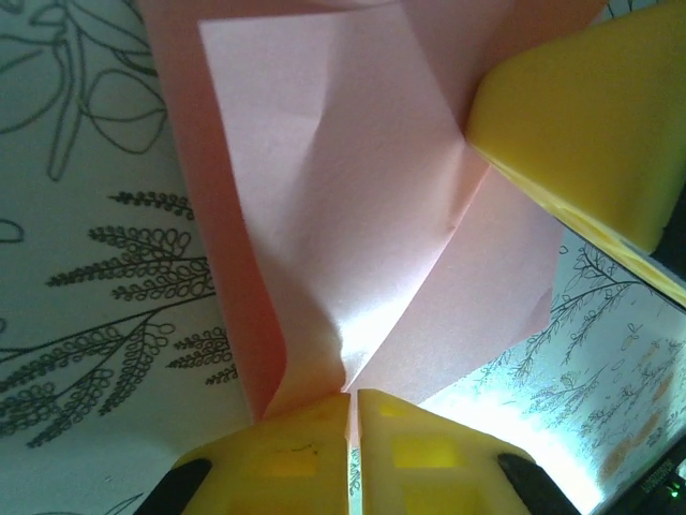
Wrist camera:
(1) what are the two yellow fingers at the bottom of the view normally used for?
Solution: they're used for gripping and picking things up.
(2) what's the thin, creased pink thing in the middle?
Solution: it looks like a folded piece of pink paper.
(3) depth from camera for the spot at pixel (488, 142)
Give it in cm.
Solution: About 7.6 centimeters.
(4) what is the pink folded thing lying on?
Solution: it's lying on a white surface printed with line drawings of plants.
